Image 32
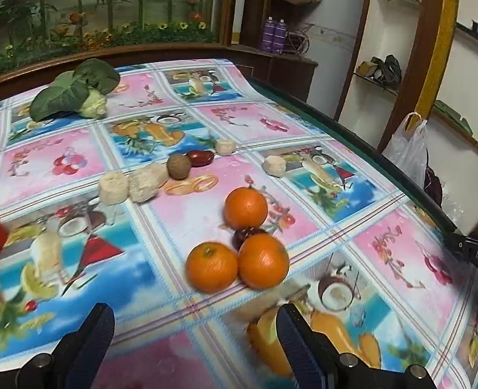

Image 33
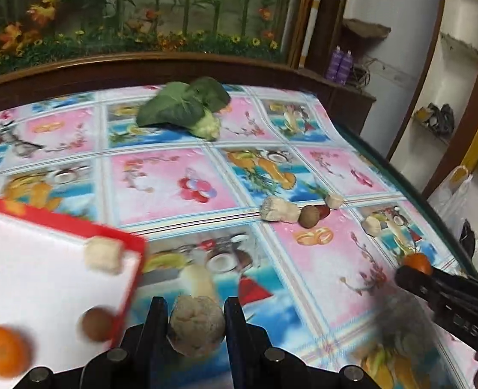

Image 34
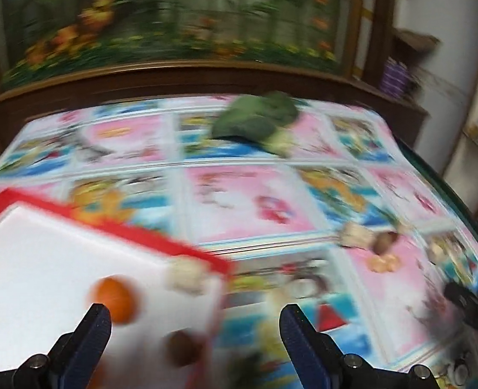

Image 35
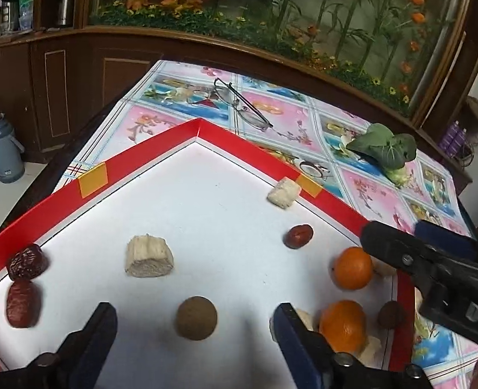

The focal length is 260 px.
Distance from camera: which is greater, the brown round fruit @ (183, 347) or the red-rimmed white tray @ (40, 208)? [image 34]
The red-rimmed white tray

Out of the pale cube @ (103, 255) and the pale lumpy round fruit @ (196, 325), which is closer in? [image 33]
The pale lumpy round fruit

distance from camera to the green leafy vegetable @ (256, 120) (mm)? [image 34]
347 millimeters

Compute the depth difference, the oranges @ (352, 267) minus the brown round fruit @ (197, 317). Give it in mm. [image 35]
52 millimeters

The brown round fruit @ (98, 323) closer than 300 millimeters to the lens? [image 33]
Yes

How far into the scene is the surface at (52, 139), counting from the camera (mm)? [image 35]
1076 millimeters

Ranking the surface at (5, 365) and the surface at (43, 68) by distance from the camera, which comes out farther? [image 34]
The surface at (43, 68)

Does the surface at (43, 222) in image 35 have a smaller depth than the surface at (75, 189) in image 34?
Yes

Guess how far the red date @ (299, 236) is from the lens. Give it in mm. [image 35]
187 millimeters

